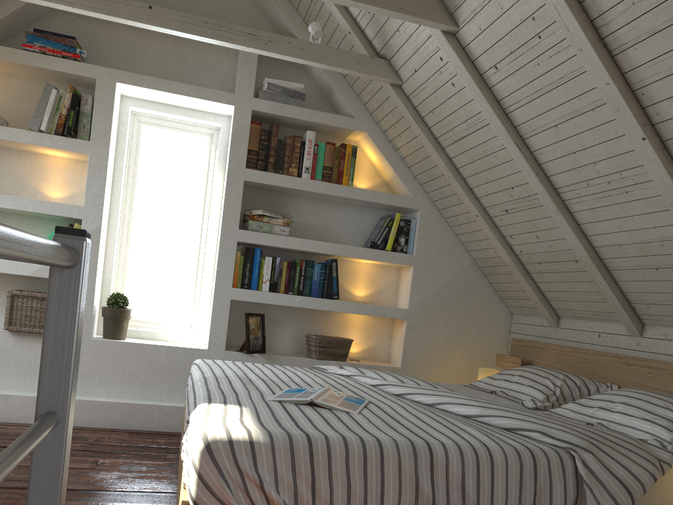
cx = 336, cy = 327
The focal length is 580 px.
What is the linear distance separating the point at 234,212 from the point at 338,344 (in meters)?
0.94

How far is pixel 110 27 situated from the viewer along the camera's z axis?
3120 mm

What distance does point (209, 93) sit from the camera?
3075 millimetres

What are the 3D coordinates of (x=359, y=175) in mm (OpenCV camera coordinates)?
(142, -926, 3514)

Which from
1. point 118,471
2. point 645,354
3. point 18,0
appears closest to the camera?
point 118,471

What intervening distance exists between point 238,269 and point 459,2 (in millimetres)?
1718

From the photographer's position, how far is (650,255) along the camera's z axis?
87.0 inches

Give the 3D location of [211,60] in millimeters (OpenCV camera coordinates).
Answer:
(-702, -1507, 3258)

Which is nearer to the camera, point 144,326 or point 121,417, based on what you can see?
point 121,417

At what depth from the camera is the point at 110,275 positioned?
3.20m

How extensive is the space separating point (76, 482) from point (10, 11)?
2.31 meters

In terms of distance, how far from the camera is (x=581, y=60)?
5.87ft

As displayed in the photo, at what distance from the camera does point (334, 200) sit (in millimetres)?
3449

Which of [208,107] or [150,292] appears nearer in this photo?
[208,107]

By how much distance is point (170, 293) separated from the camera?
3.44 meters

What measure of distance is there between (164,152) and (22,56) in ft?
2.70

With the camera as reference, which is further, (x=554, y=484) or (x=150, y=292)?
(x=150, y=292)

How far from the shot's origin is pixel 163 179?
133 inches

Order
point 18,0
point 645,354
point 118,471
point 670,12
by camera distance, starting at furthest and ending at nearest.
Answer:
point 18,0, point 645,354, point 118,471, point 670,12

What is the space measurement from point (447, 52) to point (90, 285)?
2.05 meters

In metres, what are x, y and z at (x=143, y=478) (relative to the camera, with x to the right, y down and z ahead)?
(-0.77, 0.60, 2.31)

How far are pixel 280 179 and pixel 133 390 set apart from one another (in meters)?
1.39

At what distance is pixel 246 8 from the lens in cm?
329
